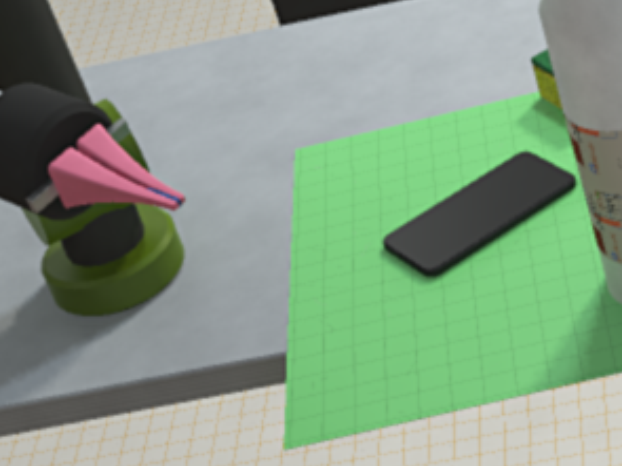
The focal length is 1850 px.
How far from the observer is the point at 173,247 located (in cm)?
149.9

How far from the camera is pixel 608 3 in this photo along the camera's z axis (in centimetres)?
116.1

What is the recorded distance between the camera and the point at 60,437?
9.493 feet

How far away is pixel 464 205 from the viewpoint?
57.24 inches

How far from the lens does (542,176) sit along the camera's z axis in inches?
57.32

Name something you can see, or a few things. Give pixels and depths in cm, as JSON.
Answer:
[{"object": "phone", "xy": [479, 214], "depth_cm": 143.9}]

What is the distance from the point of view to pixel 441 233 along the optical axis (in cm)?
143.3

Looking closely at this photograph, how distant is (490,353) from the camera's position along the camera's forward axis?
1.310 metres
